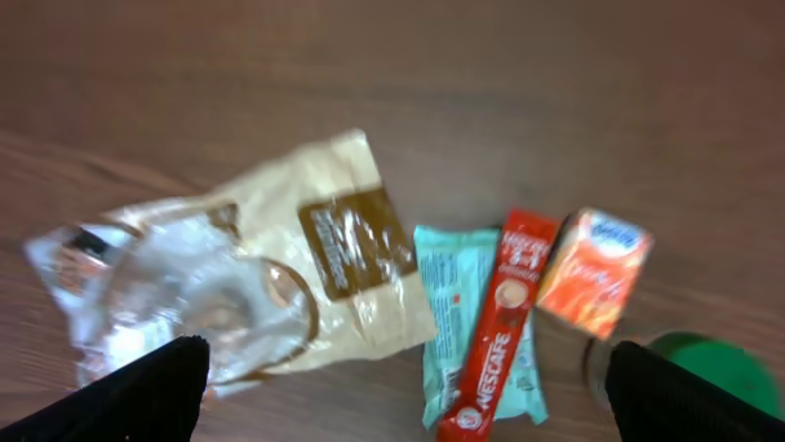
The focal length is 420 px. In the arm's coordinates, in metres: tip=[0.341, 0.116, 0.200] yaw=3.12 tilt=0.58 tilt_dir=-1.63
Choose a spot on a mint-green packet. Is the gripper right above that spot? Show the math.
Mint-green packet: pixel (455, 253)
Going straight down, the gripper lands at: (401, 300)
Error right in the picture ≈ 0.035 m
Error up in the picture ≈ 0.032 m
Picture right, in the arm's axes = (cos(yaw), sin(yaw)) = (cos(3.12), sin(3.12)) = (-1.000, 0.022)
Picture up, in the arm's axes = (-sin(yaw), cos(yaw)) = (-0.022, -1.000)
Move = error right * picture right + error up * picture up = 0.035 * (-1.000, 0.022) + 0.032 * (-0.022, -1.000) = (-0.036, -0.031) m
Target = tip + move = (0.341, 0.116) + (-0.036, -0.031) = (0.305, 0.085) m
Distance to move = sqrt((-0.036)^2 + (-0.031)^2) = 0.048 m
Lined up (within 0.02 m)? 0.048 >= 0.02, so no
